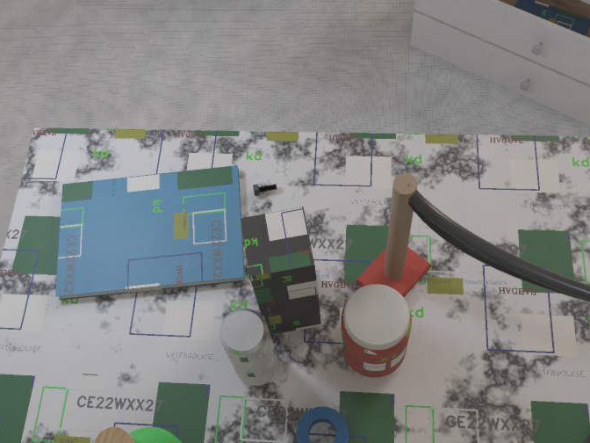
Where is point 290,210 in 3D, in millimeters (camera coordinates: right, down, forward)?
(-5, -12, 803)

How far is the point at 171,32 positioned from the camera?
221.5 cm

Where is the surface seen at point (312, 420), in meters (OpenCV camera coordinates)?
(0.020, 0.230, 0.874)

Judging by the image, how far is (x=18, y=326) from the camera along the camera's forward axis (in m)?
0.970

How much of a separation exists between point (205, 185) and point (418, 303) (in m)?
0.326

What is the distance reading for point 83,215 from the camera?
1.020 meters

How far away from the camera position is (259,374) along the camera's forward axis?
2.853ft

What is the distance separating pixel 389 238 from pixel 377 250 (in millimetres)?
132

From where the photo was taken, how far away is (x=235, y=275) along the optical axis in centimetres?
96.6

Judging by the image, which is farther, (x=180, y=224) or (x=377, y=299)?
(x=180, y=224)

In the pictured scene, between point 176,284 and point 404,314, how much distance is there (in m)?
0.313

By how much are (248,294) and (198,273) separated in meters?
0.069

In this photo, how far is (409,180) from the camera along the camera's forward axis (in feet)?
2.471

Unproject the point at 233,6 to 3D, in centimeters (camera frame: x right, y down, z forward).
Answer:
(-18.4, -63.8, 224.5)

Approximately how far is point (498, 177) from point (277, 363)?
0.387 metres

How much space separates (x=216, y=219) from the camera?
3.294 ft

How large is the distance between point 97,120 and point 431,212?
5.025 ft

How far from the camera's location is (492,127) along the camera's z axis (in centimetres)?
199.7

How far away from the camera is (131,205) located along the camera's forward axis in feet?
3.354
